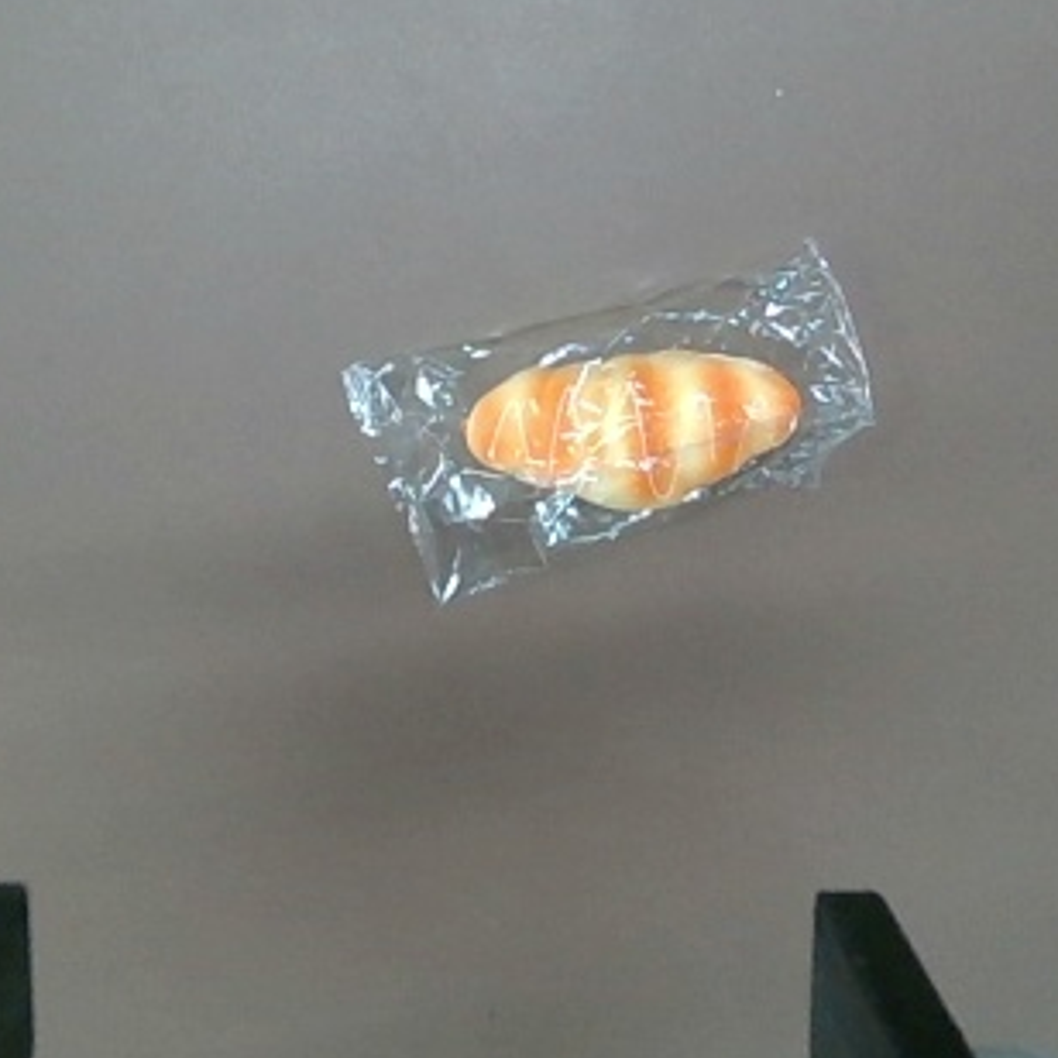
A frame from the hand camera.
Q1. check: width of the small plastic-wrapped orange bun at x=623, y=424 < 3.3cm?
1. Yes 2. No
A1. 2

